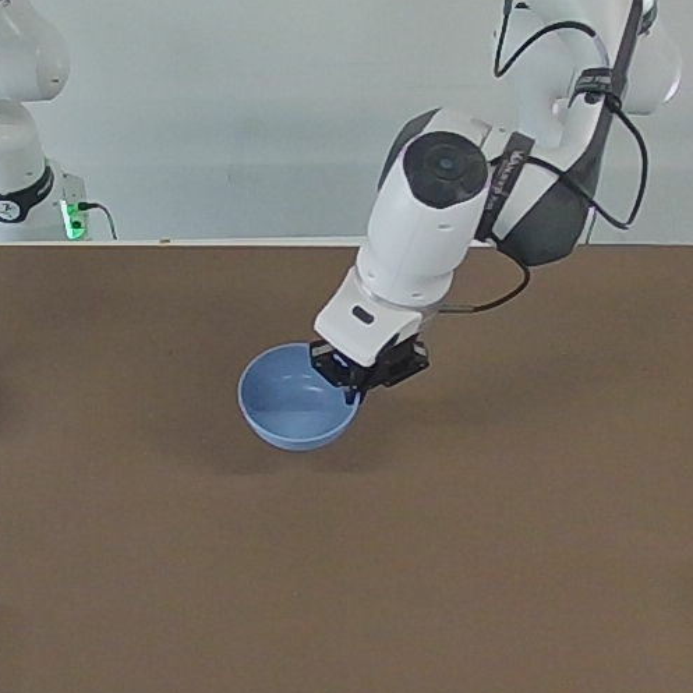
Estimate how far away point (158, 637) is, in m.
0.904
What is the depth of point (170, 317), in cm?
117.0
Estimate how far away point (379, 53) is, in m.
1.690
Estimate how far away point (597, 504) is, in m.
1.007
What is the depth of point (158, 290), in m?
1.194
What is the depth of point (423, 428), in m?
1.069
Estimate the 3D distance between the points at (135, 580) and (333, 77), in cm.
119.9
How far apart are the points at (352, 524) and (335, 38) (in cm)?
109.2
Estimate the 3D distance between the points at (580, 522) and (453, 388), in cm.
23.0
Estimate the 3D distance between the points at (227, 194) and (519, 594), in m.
1.290
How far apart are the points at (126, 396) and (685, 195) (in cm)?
156.5
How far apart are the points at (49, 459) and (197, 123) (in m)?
1.029
